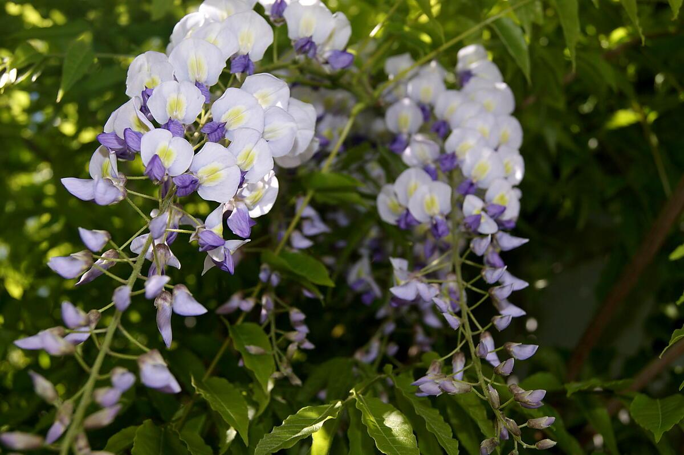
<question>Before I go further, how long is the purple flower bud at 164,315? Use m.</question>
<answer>0.021 meters</answer>
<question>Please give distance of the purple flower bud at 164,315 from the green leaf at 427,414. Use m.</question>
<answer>0.118 meters</answer>
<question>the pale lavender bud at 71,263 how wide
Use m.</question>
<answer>0.008 meters</answer>
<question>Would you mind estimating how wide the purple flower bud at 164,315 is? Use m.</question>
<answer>0.005 meters</answer>
